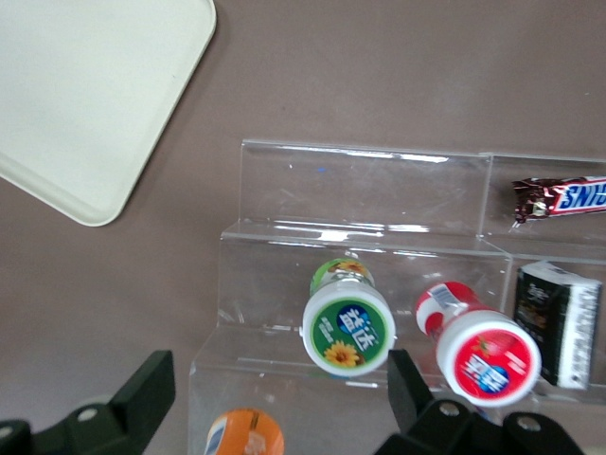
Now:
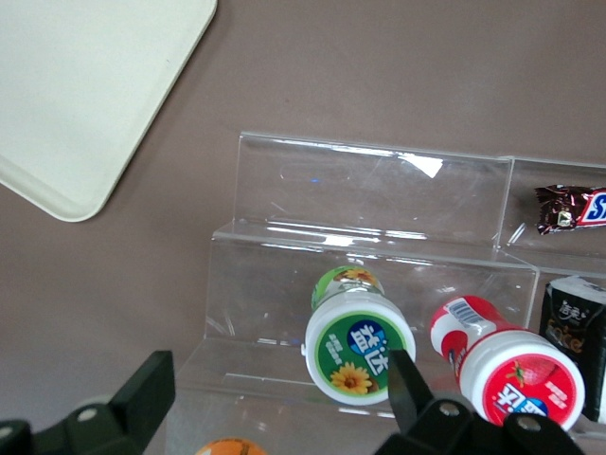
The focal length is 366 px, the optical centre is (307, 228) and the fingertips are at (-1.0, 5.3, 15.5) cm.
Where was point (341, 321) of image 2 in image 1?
[331, 306]
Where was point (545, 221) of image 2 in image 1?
[523, 211]
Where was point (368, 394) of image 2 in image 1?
[357, 367]
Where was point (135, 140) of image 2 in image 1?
[148, 150]
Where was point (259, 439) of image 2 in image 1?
[268, 408]
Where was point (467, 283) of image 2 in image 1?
[449, 270]
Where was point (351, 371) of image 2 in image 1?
[341, 347]
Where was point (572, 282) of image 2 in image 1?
[540, 266]
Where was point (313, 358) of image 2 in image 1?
[309, 338]
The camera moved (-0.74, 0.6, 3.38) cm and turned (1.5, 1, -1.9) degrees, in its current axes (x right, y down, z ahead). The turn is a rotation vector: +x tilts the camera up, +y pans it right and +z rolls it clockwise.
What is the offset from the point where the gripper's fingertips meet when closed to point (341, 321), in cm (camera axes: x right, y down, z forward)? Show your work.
In image 1: (331, 306)
Lens distortion: small
Corrected for the turn = (331, 306) rotated by (-1.5, -1, 1.9) degrees = (322, 317)
Shift in x = 322 − 341 = -19 px
Pixels from centre = 322 − 307 = 15 px
Depth = (focal length × move right − pixels from centre × move ahead) / shift = (366 × (-0.74) − 15 × 3.38) / (-19) = (-270.84 − 50.7) / (-19) = -321.54 / (-19) = 16.9 cm
Right of the camera = (x − centre x) × depth / focal length = (341 − 307) × 16.9 / 366 = 1.6 cm
Down from the camera = (y − centre y) × depth / focal length = (321 − 228) × 16.9 / 366 = 4.3 cm
Offset = (right, down, depth) − fingertips = (1.6, 4.3, 16.9) − (-1.0, 5.3, 15.5) = (2.6, -1.0, 1.4) cm
Would closing now pinch that exact spot? no
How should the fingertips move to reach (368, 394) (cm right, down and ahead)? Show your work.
In image 1: (357, 367)
Lens distortion: small
Corrected for the turn = (357, 367) rotated by (-1.5, -1, 1.9) degrees = (346, 379)
Shift in x = 346 − 368 = -22 px
Pixels from centre = 346 − 307 = 39 px
Depth = (focal length × move right − pixels from centre × move ahead) / shift = (366 × (-0.74) − 39 × 3.38) / (-22) = (-270.84 − 131.82) / (-22) = -402.66 / (-22) = 18.3 cm
Right of the camera = (x − centre x) × depth / focal length = (368 − 307) × 18.3 / 366 = 3.0 cm
Down from the camera = (y − centre y) × depth / focal length = (394 − 228) × 18.3 / 366 = 8.3 cm
Offset = (right, down, depth) − fingertips = (3.0, 8.3, 18.3) − (-1.0, 5.3, 15.5) = (4.0, 3.0, 2.8) cm
Would closing now pinch that exact spot? no
